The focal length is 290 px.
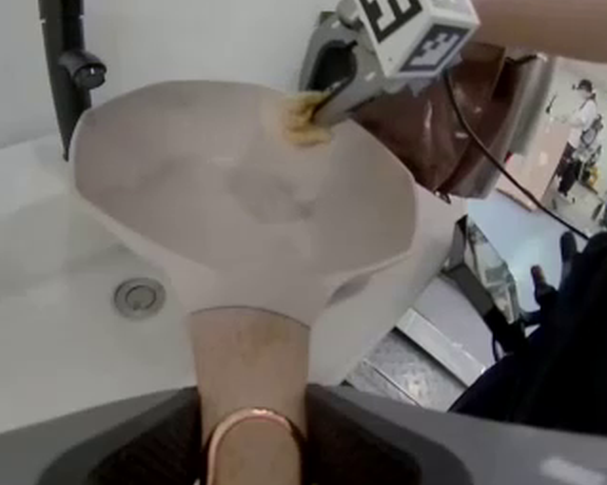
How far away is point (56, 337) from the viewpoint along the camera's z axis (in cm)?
21.9

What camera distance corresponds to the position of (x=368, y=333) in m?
0.199

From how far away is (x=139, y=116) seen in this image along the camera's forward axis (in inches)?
10.09

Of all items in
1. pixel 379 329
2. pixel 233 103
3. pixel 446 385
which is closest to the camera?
pixel 379 329

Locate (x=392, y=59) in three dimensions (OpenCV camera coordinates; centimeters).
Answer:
(7.2, -13.8, 20.2)

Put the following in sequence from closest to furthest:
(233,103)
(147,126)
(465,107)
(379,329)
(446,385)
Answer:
(379,329) < (147,126) < (233,103) < (465,107) < (446,385)

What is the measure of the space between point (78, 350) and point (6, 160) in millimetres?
244

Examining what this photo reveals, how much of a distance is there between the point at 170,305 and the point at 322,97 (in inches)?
11.39

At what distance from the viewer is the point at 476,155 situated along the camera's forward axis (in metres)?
0.495

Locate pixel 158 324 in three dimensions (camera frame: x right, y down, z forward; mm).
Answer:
(-155, 90, 278)

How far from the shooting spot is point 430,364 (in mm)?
858

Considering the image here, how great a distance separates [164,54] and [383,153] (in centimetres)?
33.8

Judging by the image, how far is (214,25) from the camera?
37.1 centimetres

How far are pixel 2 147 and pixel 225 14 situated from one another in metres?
0.381

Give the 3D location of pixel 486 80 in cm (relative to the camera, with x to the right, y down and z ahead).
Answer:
(29.6, -25.1, 40.1)

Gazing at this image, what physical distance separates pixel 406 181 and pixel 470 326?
101.0cm

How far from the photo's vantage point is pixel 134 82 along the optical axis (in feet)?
1.107

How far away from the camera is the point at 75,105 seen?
220mm

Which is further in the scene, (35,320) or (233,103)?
(233,103)

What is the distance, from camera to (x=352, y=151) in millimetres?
315

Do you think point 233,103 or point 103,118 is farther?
point 233,103

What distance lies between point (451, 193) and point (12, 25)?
73.1 centimetres

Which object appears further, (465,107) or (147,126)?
(465,107)
